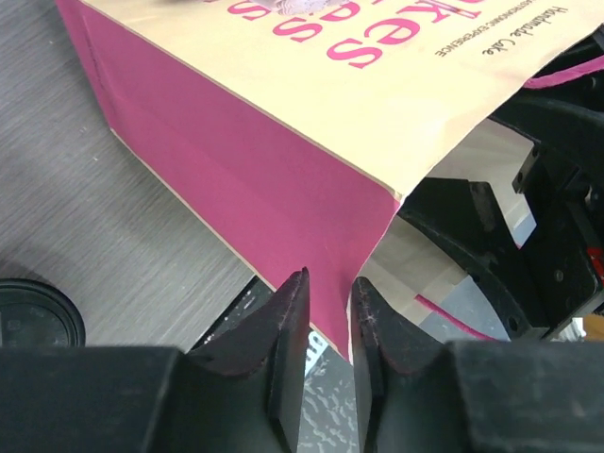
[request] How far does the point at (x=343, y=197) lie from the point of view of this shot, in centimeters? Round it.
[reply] It's 12 cm away.
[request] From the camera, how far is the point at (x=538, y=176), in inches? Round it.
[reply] About 8 in from the camera.
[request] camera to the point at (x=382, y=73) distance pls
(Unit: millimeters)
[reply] The depth is 136 mm.
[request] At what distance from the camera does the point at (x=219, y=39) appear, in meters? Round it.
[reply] 0.17 m, roughly.
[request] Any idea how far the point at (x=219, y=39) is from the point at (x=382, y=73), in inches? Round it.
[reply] That's roughly 3 in.
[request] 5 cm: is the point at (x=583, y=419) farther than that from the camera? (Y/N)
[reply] N
